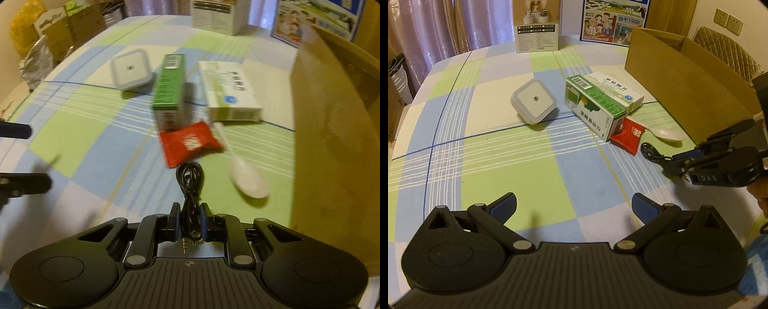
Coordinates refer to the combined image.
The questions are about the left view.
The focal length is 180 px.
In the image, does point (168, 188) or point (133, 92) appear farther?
point (133, 92)

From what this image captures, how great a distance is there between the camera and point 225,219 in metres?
0.094

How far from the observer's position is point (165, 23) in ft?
1.573

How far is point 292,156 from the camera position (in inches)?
8.23

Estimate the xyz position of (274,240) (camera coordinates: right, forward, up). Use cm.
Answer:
(3.6, 6.6, -3.6)

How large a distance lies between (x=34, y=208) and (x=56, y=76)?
36.4 cm

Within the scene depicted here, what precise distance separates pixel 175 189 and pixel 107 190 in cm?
8.0

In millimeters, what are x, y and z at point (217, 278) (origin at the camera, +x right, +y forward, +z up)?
(9, 48, -39)

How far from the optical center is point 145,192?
0.190 m

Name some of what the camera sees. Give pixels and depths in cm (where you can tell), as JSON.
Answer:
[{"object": "red sachet", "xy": [190, 145], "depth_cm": 20.1}, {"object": "bundled black cable", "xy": [190, 187]}, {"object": "white plastic spoon", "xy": [248, 180], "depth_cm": 18.2}]

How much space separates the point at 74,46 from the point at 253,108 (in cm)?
119.0

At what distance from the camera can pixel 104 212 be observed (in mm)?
176

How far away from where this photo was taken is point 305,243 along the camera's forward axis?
0.194 feet

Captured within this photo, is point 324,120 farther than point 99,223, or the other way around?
point 99,223

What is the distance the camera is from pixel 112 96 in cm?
28.5

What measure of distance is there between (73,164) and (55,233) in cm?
9.6

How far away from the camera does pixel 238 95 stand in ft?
0.753

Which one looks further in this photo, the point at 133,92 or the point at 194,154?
the point at 133,92
